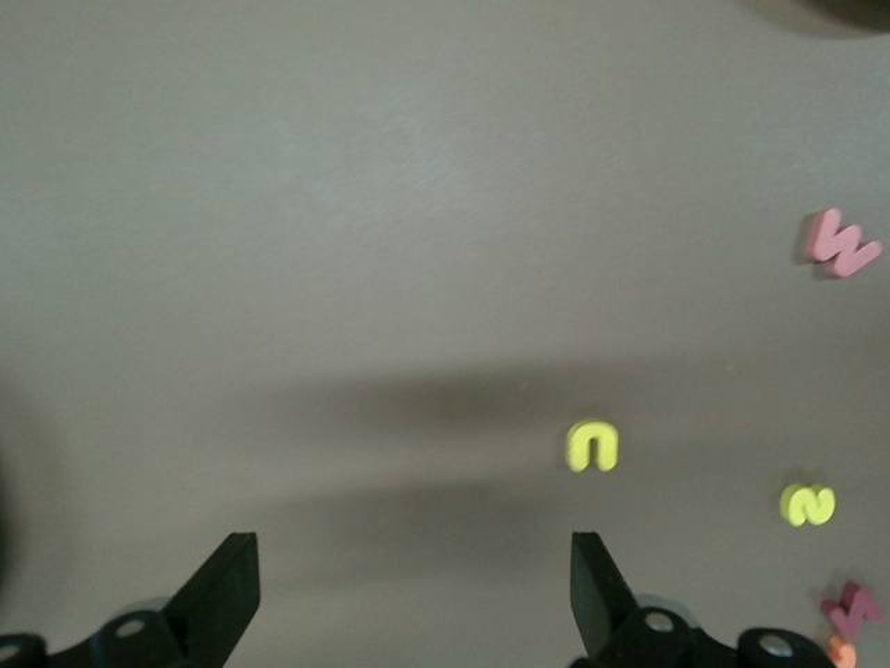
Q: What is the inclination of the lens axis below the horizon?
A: 84°
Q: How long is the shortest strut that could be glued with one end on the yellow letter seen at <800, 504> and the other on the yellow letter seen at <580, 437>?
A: 0.093 m
